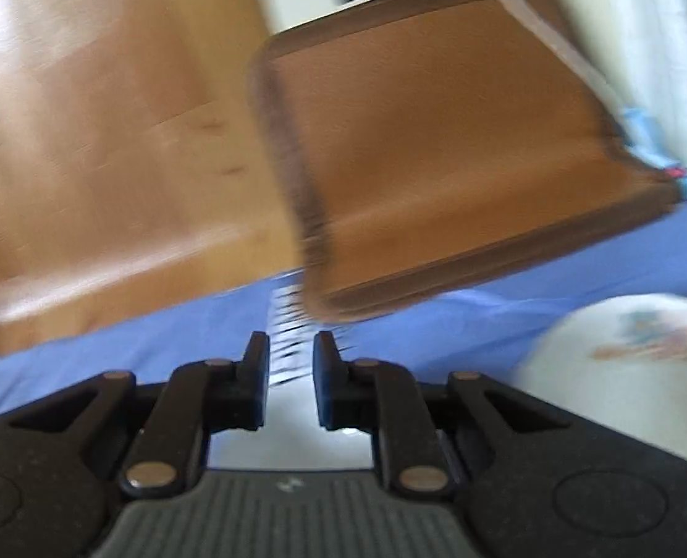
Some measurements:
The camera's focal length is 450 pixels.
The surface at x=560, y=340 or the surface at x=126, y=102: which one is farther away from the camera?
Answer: That would be the surface at x=126, y=102.
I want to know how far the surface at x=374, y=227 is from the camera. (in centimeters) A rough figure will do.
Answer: I'd say 46 centimetres.
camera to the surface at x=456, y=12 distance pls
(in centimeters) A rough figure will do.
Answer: That's 39 centimetres.
